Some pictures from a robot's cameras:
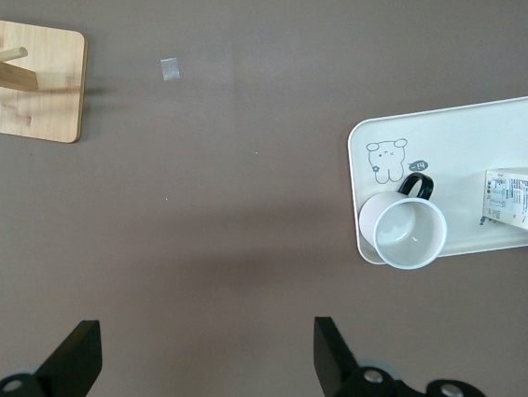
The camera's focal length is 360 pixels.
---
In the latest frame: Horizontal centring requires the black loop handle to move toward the left.
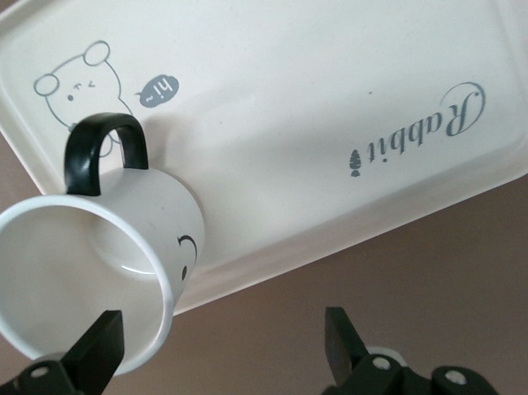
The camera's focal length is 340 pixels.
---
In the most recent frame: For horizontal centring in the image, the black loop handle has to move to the right.
